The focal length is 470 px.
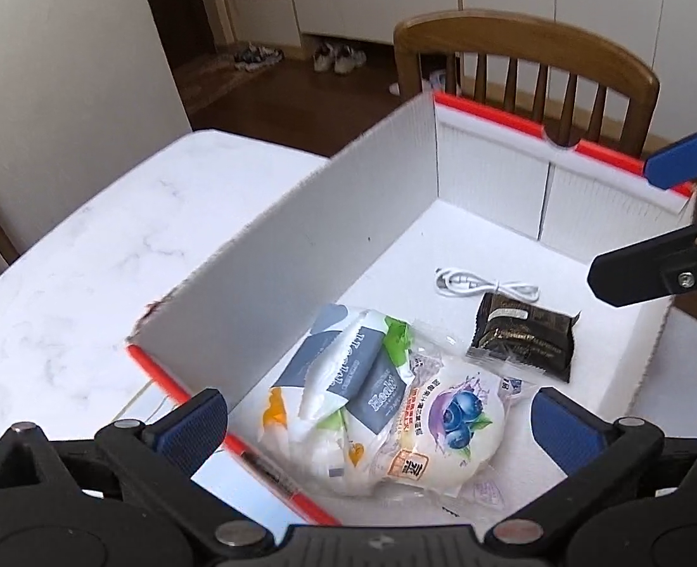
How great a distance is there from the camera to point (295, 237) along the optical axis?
0.293m

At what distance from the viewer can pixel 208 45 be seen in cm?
280.9

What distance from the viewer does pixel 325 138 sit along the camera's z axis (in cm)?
192.7

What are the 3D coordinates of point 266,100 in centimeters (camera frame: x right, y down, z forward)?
(-42.6, -92.3, 225.8)

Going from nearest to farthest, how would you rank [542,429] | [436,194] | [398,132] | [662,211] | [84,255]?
[542,429] → [662,211] → [398,132] → [436,194] → [84,255]

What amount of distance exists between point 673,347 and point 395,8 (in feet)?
6.782

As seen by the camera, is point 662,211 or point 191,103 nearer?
point 662,211

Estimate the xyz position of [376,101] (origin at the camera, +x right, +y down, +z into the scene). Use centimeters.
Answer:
(12.0, -84.0, 208.3)

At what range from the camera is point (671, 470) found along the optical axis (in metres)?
0.074

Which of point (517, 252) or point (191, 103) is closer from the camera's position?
point (517, 252)

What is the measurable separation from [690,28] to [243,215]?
64.45 inches

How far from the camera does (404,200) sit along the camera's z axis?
14.68 inches

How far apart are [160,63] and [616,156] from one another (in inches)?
47.69

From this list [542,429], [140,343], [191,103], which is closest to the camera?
[542,429]

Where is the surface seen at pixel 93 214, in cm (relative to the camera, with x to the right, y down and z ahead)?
(-30.0, -7.9, 49.5)

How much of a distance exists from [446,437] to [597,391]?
12.0cm

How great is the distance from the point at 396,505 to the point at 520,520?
8.26 inches

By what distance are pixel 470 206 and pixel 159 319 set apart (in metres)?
0.273

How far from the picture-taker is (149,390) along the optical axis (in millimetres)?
331

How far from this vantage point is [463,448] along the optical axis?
226 mm

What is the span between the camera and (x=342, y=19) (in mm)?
2129

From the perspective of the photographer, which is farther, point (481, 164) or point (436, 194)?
point (436, 194)

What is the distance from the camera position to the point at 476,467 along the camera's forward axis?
0.222 m
